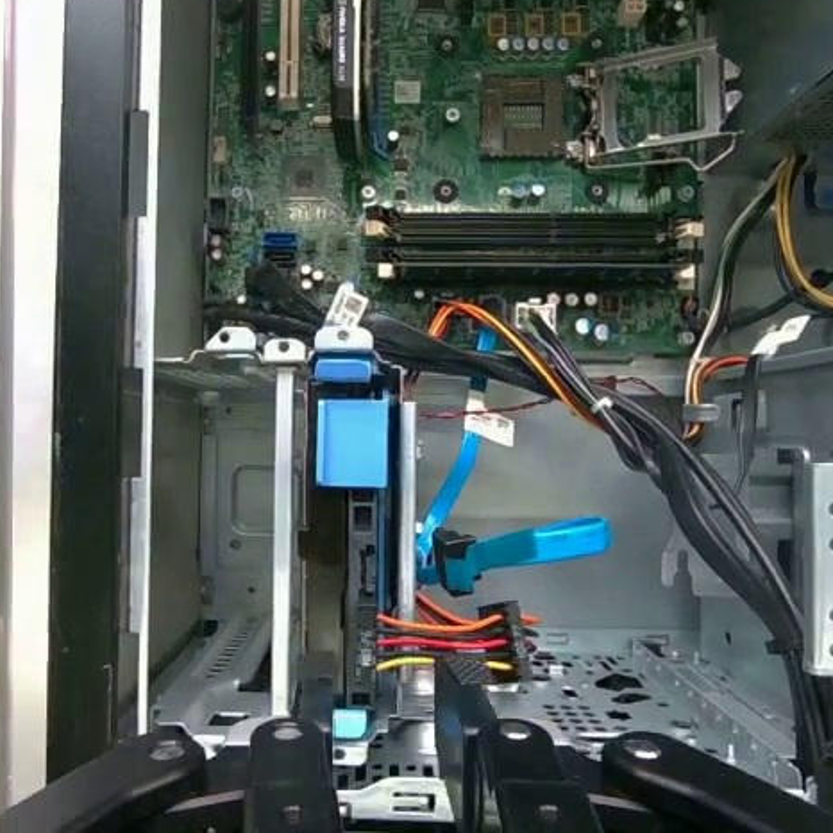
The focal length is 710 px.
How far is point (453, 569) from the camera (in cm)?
25.6
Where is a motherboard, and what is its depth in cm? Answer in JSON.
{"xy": [404, 117], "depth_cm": 35.6}
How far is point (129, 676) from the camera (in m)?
0.204
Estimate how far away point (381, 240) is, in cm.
34.5
